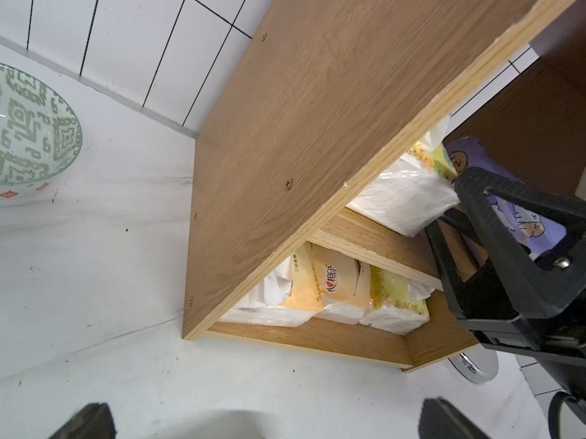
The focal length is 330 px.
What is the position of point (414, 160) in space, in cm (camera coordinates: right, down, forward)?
(7.0, -3.2, 20.3)

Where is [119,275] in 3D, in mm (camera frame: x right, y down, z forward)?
(-152, 46, 270)

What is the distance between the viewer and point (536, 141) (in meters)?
0.407

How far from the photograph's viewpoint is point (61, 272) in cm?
24.1

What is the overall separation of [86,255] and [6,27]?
0.908ft

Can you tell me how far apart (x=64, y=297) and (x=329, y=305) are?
0.239m

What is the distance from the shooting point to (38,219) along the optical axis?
249 millimetres

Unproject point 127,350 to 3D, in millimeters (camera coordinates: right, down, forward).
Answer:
(-131, 98, 243)

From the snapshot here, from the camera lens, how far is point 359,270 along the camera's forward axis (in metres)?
0.369

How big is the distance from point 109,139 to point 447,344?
1.480 ft

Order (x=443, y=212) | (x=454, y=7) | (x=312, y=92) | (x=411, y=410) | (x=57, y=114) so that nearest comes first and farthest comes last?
(x=454, y=7), (x=312, y=92), (x=443, y=212), (x=57, y=114), (x=411, y=410)

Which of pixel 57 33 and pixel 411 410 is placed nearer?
pixel 57 33

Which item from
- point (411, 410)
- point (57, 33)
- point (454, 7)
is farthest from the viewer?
point (411, 410)

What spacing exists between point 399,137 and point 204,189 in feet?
0.780

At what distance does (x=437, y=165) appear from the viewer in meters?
0.218

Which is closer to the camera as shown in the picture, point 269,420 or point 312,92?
point 312,92

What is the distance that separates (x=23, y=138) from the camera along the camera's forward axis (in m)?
0.261

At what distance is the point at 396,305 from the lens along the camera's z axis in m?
0.393

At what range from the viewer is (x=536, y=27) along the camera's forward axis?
0.124 meters

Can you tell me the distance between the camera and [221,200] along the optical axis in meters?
0.294

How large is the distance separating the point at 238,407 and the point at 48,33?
42.5cm

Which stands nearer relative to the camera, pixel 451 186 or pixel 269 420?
pixel 451 186

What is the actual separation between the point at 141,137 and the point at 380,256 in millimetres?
301
